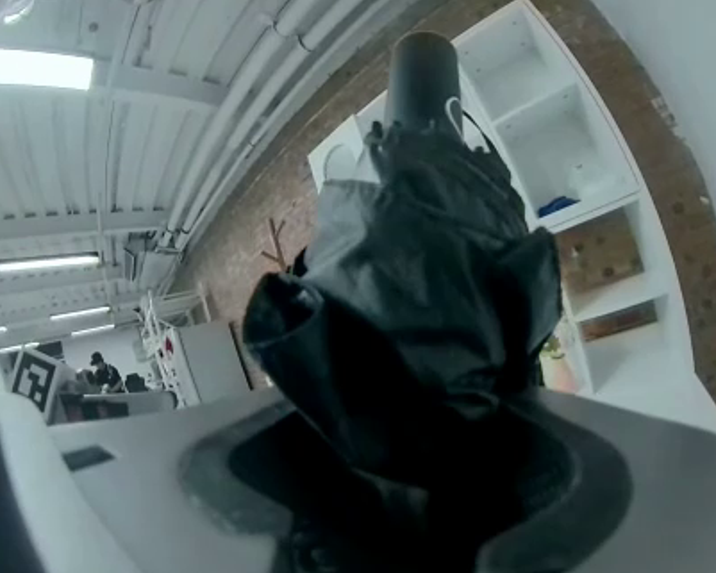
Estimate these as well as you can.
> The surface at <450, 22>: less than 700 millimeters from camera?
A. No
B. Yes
A.
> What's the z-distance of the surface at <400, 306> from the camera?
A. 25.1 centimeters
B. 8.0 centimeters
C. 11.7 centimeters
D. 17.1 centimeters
B.
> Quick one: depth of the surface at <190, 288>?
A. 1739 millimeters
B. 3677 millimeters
B.
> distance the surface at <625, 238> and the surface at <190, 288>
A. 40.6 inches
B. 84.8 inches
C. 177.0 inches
C.
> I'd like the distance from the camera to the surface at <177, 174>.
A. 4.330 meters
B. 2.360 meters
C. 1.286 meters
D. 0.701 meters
B.
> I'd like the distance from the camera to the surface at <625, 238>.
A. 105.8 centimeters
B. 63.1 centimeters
B.
